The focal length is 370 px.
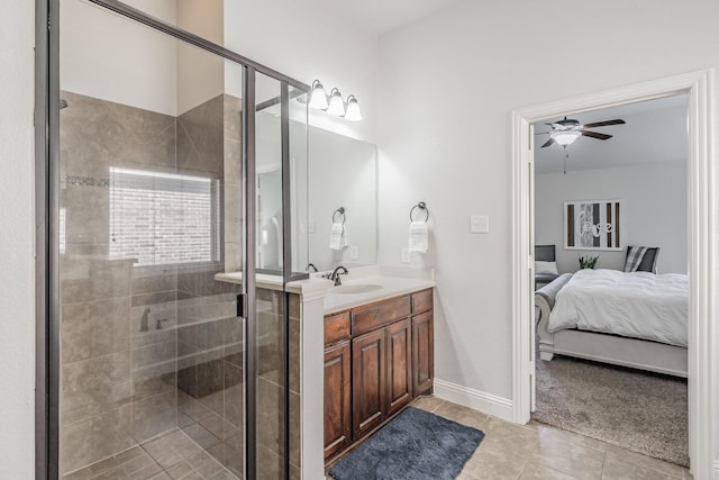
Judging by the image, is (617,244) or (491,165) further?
(617,244)

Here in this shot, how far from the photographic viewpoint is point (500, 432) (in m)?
2.31

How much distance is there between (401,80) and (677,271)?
18.3 feet

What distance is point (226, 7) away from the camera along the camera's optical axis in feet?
6.94

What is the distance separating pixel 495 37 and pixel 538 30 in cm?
28

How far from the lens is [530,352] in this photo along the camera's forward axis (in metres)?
2.47

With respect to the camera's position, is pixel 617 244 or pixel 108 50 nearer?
pixel 108 50

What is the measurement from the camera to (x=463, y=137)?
2656mm

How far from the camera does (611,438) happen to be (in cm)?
221

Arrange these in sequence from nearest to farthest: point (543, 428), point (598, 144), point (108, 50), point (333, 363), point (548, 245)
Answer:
point (108, 50) < point (333, 363) < point (543, 428) < point (598, 144) < point (548, 245)

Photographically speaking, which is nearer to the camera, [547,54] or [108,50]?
[108,50]

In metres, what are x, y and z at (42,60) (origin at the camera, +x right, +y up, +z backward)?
(-0.83, 0.47, -0.96)

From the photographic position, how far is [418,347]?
266 centimetres

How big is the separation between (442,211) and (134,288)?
79.4 inches

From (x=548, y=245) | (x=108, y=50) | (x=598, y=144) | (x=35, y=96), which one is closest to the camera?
(x=35, y=96)

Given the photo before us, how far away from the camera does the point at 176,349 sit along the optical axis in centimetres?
179

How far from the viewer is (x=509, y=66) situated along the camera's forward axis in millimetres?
2457

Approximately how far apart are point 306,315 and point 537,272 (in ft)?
19.2

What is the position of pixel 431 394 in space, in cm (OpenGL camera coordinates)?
(55, -117, -281)

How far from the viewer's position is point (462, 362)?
8.82ft

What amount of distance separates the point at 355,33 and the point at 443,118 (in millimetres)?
1035

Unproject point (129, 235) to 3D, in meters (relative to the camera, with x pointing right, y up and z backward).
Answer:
(-1.01, 0.02, -1.63)

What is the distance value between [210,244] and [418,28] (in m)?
2.34
